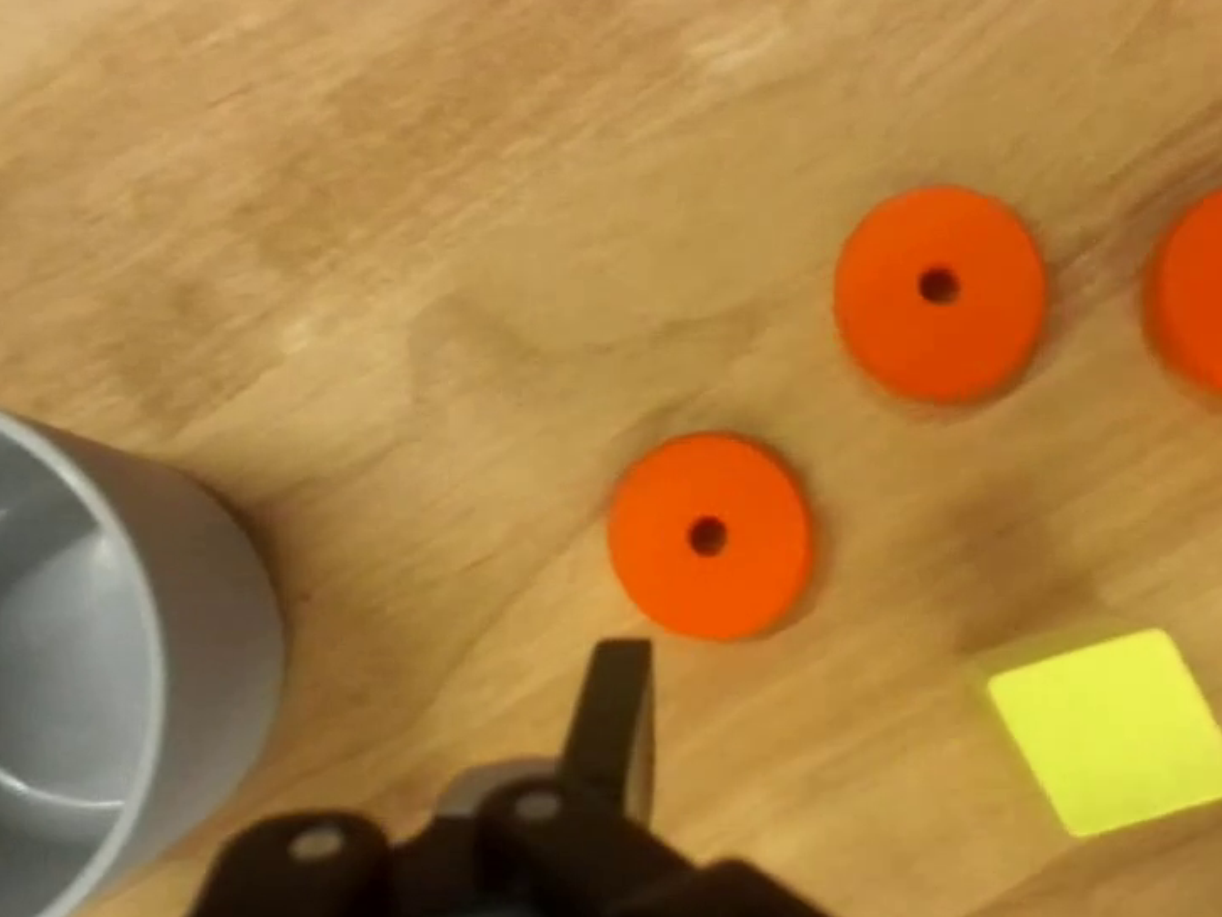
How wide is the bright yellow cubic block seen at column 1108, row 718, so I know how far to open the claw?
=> roughly 29 millimeters
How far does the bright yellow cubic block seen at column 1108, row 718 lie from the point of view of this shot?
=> roughly 190 millimeters
